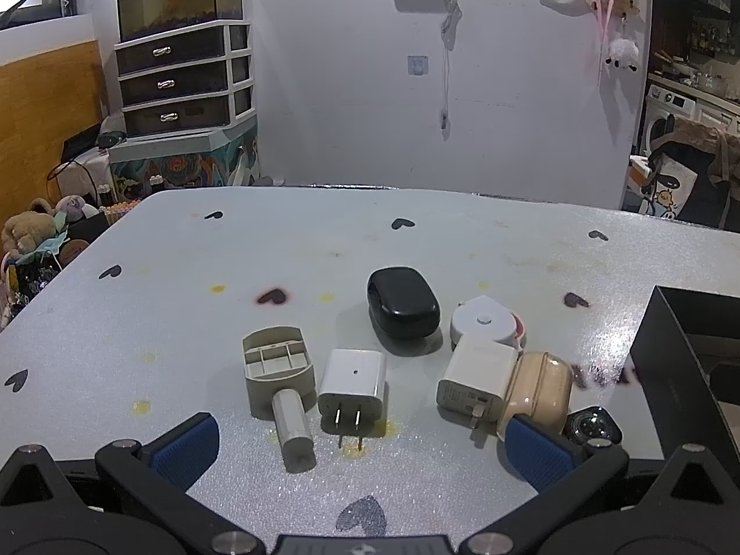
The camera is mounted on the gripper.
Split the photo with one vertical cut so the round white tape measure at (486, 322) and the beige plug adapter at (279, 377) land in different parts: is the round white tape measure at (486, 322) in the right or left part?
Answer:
Right
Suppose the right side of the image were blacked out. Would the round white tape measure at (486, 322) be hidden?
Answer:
Yes
